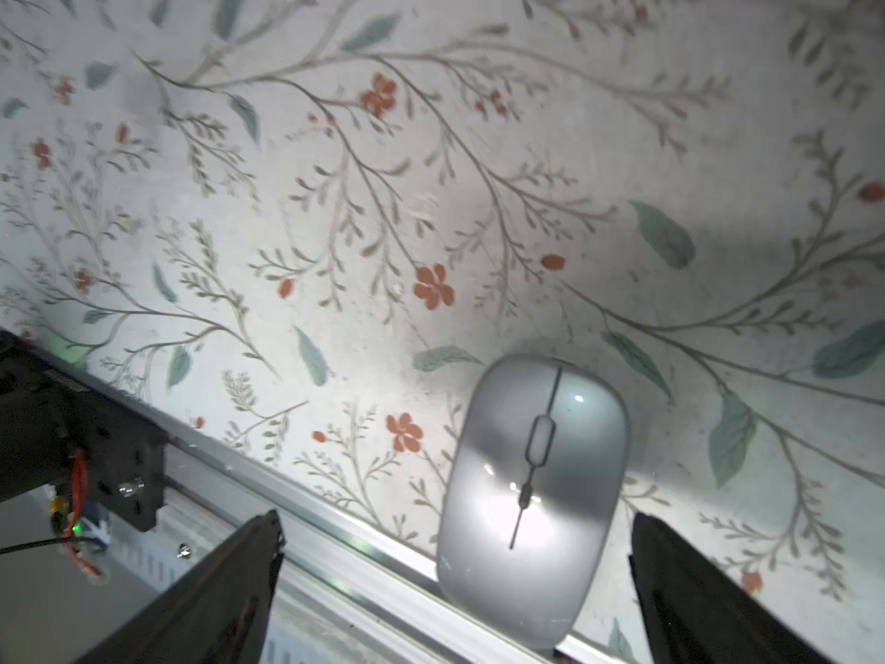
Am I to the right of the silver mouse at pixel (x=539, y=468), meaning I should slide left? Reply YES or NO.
NO
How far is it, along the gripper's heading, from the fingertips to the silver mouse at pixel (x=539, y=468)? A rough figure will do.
~3 centimeters
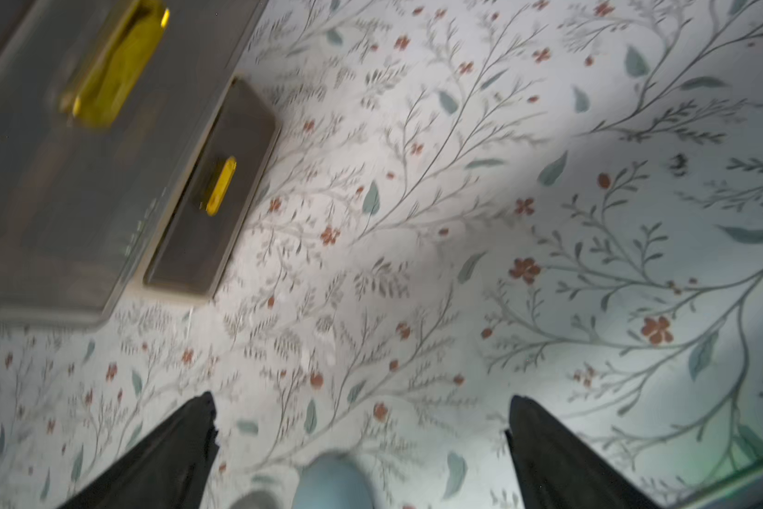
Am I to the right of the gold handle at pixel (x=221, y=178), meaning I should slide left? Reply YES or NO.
YES
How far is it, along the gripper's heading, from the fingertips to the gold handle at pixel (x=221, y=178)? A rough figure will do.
~21 centimeters
